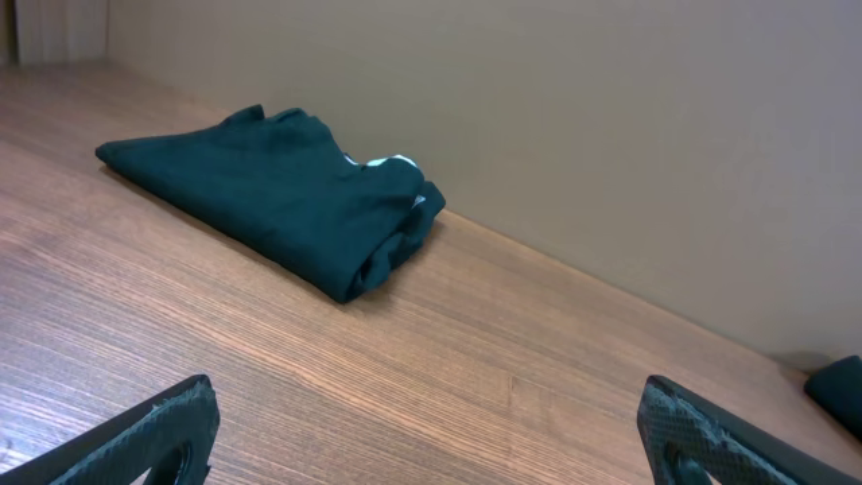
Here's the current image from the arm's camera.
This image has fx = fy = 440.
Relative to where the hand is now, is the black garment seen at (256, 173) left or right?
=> Left
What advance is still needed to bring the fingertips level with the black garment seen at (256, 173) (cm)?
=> 34.7 cm
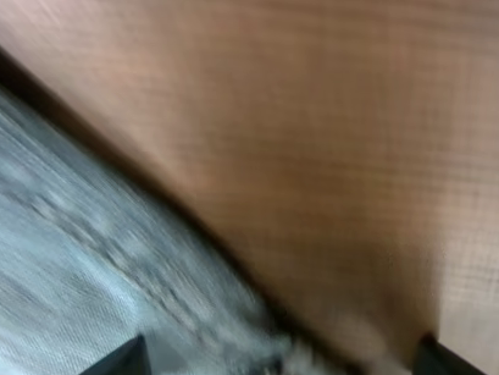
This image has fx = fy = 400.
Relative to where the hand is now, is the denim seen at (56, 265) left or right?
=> Left
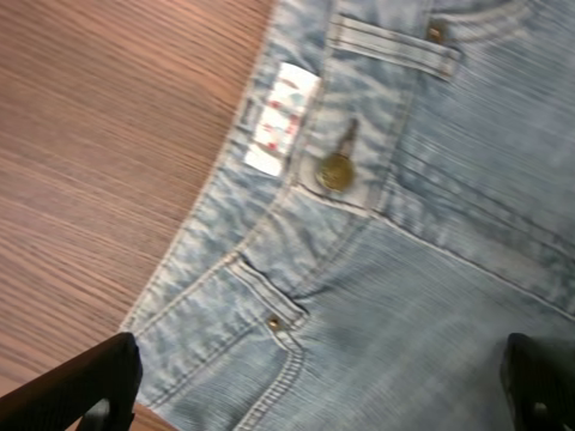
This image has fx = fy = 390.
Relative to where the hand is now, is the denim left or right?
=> Right
